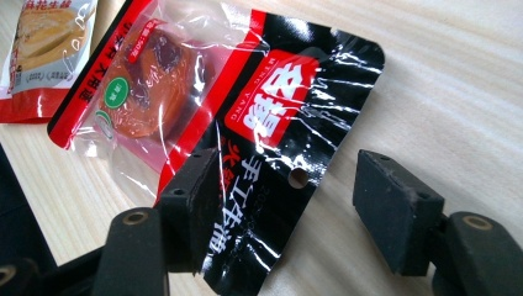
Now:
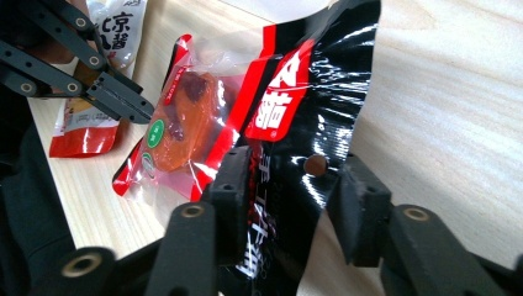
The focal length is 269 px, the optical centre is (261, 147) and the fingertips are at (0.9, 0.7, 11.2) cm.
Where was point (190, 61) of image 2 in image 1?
[160, 13]
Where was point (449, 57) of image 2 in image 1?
[442, 13]
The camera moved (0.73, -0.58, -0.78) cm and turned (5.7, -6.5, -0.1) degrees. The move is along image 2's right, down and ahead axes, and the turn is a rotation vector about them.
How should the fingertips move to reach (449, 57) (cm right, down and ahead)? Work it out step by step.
Same point in image 1: (442, 13)
Lens distortion: small
Corrected for the turn = (442, 13) rotated by (-5.7, 6.5, 0.1) degrees = (481, 35)
Disparity in x = 481 − 449 = 32 px
Pixels from centre = 481 − 261 = 220 px
Depth = (focal length × move right − pixels from centre × move ahead) / disparity = (269 × 0.73 − 220 × (-0.78)) / 32 = (196.37 − (-171.6)) / 32 = 367.97 / 32 = 11.5 cm
Right of the camera = (x − centre x) × depth / focal length = (449 − 261) × 11.5 / 269 = 8.0 cm
Down from the camera = (y − centre y) × depth / focal length = (57 − 147) × 11.5 / 269 = -3.8 cm
Offset = (right, down, depth) − fingertips = (8.0, -3.8, 11.5) − (0.9, 0.7, 11.2) = (7.1, -4.5, 0.3) cm
Between the fingers? no
